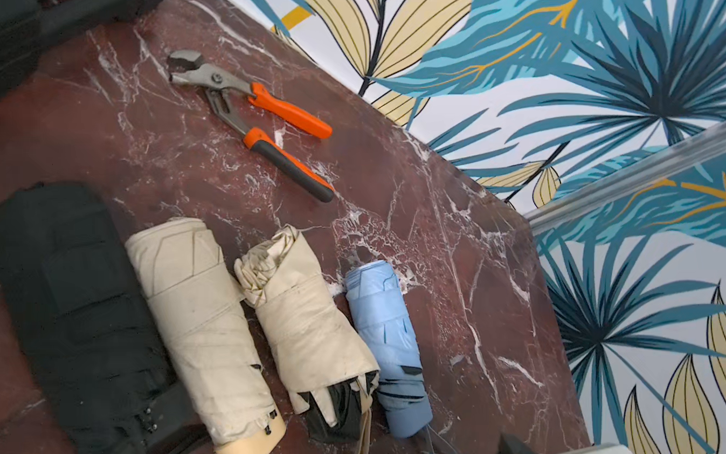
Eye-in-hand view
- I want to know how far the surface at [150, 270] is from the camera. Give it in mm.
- 210 millimetres
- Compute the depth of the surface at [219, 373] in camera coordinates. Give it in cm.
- 21.8 centimetres
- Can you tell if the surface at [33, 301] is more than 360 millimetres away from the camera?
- No
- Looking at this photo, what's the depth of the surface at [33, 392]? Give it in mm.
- 178 millimetres
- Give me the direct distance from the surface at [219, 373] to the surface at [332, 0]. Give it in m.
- 0.454 metres
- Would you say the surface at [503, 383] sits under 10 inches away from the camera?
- No
